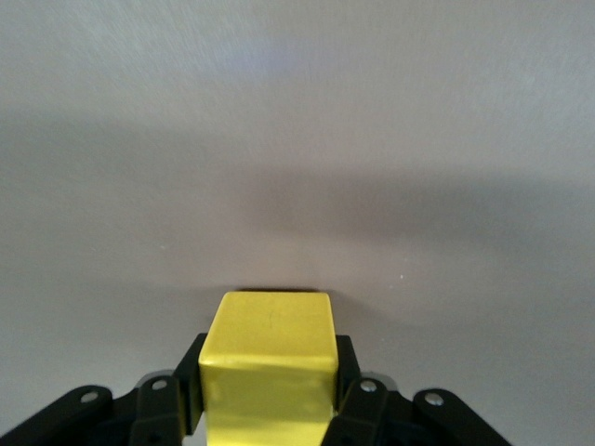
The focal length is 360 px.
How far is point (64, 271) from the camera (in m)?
0.180
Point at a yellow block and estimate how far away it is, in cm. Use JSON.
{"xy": [270, 361], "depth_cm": 12.9}
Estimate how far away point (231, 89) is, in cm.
15.0
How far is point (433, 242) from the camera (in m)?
0.168
